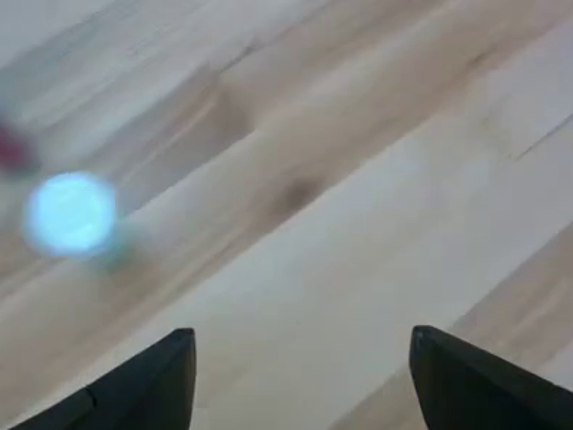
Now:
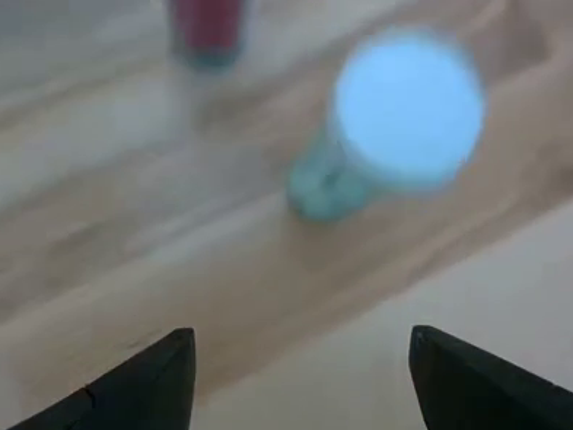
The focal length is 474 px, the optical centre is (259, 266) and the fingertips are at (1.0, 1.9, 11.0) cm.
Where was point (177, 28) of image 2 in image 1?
out of view
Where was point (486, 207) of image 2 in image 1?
[224, 236]
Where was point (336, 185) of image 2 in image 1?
[114, 244]
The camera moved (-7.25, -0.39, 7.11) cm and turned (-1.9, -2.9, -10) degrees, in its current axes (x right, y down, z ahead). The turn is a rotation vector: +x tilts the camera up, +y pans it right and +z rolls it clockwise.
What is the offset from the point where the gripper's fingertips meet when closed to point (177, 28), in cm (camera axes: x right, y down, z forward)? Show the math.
Match in image 1: out of view, so can't triangulate
Depth by eye: about 13.2 cm
Right of the camera = (x - centre x) * depth / focal length = (177 - 259) * 13.2 / 474 = -2.3 cm
Down from the camera = (y - centre y) * depth / focal length = (28 - 266) * 13.2 / 474 = -6.6 cm
Offset = (right, down, depth) - fingertips = (-2.3, -6.6, 13.2) - (1.0, 1.9, 11.0) = (-3.3, -8.5, 2.2) cm
Between the fingers? no
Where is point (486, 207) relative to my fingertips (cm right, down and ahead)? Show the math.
Match in image 1: (224, 236)
Lens distortion: small
With the camera's turn undone = (224, 236) rotated by (1.9, 2.9, 10) degrees = (255, 217)
Shift in x = 255 - 486 = -231 px
Pixels from centre = 255 - 259 = -4 px
Depth = (focal length * move right - pixels from centre * move ahead) / shift = (474 * (-7.25) - (-4) * 7.11) / (-231) = (-3436.5 - (-28.44)) / (-231) = -3408.06 / (-231) = 14.8 cm
Right of the camera = (x - centre x) * depth / focal length = (486 - 259) * 14.8 / 474 = 7.1 cm
Down from the camera = (y - centre y) * depth / focal length = (207 - 266) * 14.8 / 474 = -1.8 cm
Offset = (right, down, depth) - fingertips = (7.1, -1.8, 14.8) - (1.0, 1.9, 11.0) = (6.1, -3.7, 3.8) cm
Between the fingers? no
